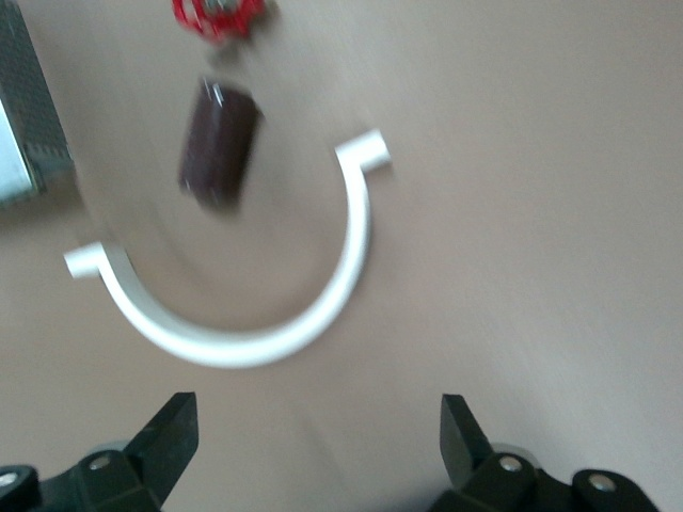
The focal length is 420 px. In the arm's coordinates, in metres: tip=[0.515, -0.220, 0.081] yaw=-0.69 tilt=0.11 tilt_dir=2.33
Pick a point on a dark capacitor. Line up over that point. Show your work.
Dark capacitor: at (219, 142)
Going straight down, the gripper lands at: (343, 352)
Error right in the image ≈ -0.062 m
Error up in the image ≈ 0.124 m
Image right, in the arm's axes = (cos(yaw), sin(yaw)) = (cos(-0.69), sin(-0.69)) = (0.771, -0.637)
Image up, in the arm's axes = (-sin(yaw), cos(yaw)) = (0.637, 0.771)
Move = error right · image right + error up · image up = -0.062 · (0.771, -0.637) + 0.124 · (0.637, 0.771) = (0.031, 0.135) m
Target = tip + move = (0.515, -0.220) + (0.031, 0.135) = (0.546, -0.085) m
Distance to move = √(0.031² + 0.135²) = 0.139 m
Lined up before moving (within 0.02 m)? 0.139 ≥ 0.02, so no
